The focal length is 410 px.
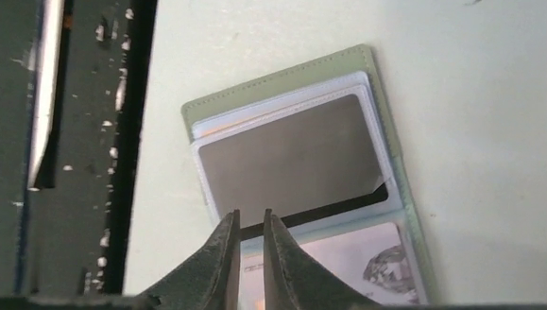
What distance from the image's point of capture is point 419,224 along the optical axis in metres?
0.203

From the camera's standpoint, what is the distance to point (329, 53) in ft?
0.700

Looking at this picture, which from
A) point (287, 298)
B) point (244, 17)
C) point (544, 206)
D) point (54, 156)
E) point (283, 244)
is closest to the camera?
point (287, 298)

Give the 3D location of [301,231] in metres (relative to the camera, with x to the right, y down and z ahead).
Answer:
(0.014, 0.039, 0.206)

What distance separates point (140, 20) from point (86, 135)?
75mm

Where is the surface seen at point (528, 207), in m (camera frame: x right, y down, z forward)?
(0.120, 0.025, 0.195)

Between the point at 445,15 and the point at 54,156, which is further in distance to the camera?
the point at 54,156

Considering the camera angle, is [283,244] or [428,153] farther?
[428,153]

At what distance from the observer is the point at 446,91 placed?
0.202m

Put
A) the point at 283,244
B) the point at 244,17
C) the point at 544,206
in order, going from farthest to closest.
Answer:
the point at 244,17
the point at 544,206
the point at 283,244

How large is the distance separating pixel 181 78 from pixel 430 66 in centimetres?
13.1

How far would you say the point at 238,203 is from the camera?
213mm

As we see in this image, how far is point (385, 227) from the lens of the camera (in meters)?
0.199

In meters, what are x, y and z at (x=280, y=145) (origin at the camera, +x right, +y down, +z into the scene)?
(0.003, -0.005, 0.209)

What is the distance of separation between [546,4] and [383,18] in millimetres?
72

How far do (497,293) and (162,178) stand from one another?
0.184 meters

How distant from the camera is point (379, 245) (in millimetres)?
199

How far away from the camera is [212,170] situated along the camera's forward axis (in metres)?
0.214

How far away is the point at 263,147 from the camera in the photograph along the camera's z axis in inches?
8.31

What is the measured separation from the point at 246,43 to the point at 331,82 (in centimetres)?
5.1

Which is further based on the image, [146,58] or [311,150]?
[146,58]

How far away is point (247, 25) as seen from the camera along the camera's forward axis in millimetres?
222

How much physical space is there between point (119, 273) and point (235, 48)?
149 mm
